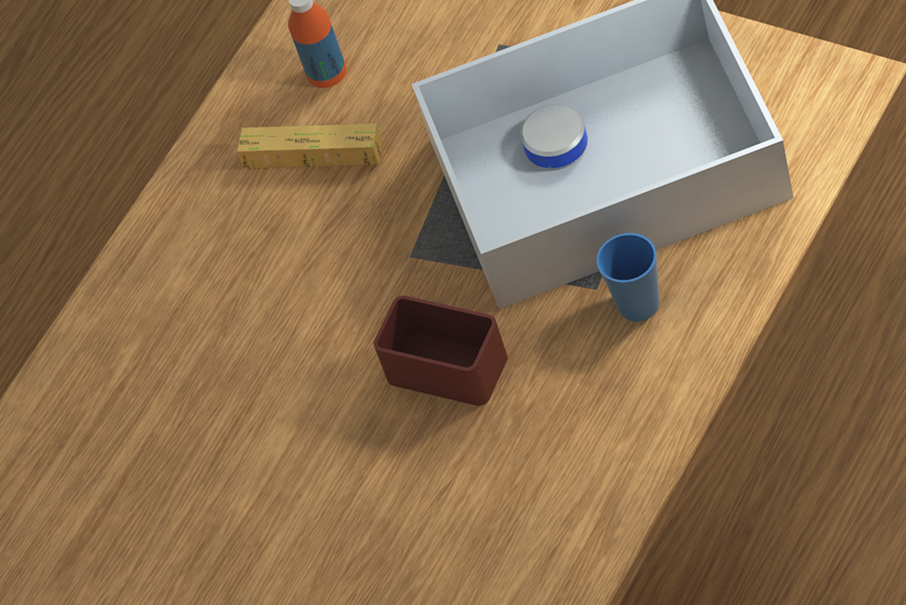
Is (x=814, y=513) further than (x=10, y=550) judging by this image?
Yes

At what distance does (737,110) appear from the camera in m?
4.124

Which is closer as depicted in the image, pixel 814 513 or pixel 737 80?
pixel 737 80

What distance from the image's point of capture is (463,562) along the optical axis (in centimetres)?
381.5

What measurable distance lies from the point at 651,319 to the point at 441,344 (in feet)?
0.877

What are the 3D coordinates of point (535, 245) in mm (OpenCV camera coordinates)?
(102, -71, 3944)

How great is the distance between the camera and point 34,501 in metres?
3.992

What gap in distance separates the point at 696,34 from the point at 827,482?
2.496 ft

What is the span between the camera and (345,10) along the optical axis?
4.363m

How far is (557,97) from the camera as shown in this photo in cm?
419.7

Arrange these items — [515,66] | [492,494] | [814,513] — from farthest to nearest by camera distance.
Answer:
[814,513]
[515,66]
[492,494]

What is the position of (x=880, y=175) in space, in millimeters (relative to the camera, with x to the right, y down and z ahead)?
(656, -195, 4879)

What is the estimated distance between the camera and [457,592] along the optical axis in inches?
149.28

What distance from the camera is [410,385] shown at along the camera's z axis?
3.964 metres

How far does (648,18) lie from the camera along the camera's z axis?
4.136 meters

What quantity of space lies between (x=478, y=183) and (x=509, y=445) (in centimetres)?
41.1

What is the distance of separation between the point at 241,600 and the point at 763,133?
88.7 cm
